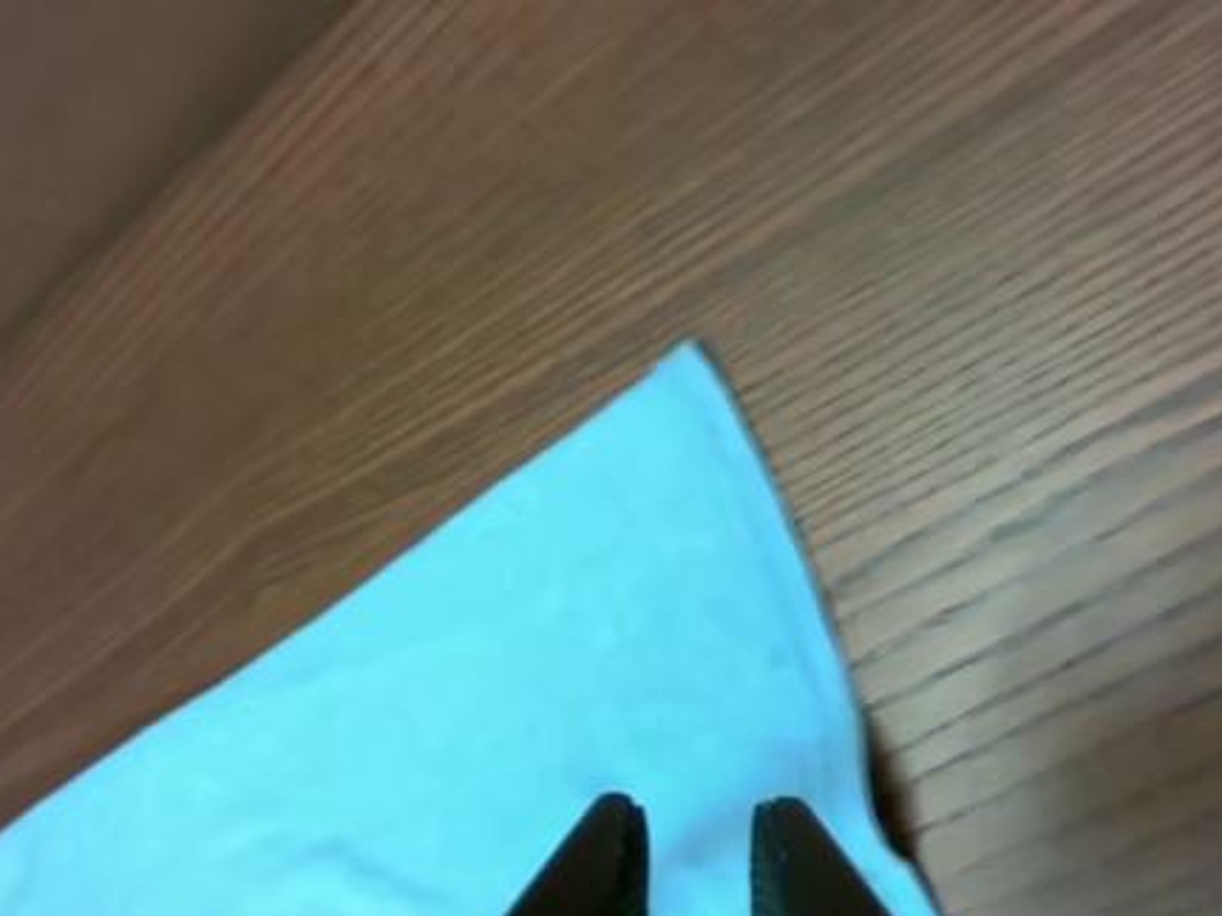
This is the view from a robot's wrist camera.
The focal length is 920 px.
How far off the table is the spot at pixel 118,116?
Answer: 2.7 centimetres
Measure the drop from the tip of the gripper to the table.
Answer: 13.8 centimetres
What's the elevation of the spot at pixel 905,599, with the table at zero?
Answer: 0.0 centimetres
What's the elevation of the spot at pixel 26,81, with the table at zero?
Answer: 5.9 centimetres
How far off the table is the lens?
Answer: 22.5 centimetres
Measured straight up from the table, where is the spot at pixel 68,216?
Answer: 1.6 centimetres
